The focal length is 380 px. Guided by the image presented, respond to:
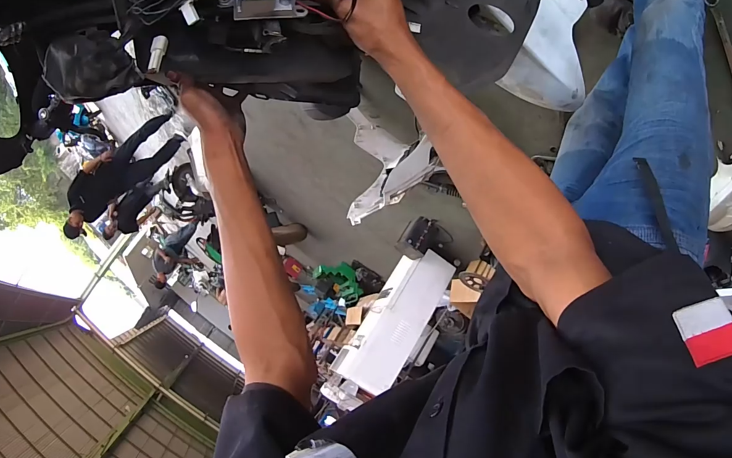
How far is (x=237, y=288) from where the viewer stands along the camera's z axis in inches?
15.02

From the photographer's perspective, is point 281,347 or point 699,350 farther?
point 281,347

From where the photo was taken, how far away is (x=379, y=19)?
334 mm

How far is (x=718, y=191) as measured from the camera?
83.4cm

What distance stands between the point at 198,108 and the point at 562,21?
0.526m

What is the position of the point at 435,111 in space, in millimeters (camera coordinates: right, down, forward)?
(63, -107, 332)

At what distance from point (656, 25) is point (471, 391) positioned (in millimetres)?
563

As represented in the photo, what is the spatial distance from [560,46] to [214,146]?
521 mm

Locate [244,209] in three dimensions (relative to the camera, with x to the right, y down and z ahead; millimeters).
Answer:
(-132, -19, 400)

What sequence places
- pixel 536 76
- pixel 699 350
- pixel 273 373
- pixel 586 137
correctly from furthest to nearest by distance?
pixel 586 137, pixel 536 76, pixel 273 373, pixel 699 350

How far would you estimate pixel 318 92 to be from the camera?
1.874 ft

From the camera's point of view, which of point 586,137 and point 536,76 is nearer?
point 536,76

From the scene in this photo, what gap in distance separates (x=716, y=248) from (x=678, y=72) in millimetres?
1145

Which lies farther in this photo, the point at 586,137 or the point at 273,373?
the point at 586,137

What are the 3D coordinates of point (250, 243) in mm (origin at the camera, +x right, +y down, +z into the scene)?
(-123, 17, 391)

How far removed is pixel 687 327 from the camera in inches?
5.72

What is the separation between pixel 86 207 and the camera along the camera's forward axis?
285.6 centimetres

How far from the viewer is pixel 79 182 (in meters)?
2.743

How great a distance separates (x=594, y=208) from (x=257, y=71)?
48.2cm

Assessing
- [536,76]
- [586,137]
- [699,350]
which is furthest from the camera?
[586,137]

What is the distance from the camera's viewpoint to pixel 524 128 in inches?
50.78

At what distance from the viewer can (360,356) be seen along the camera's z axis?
86.29 inches

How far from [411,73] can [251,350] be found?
0.316m
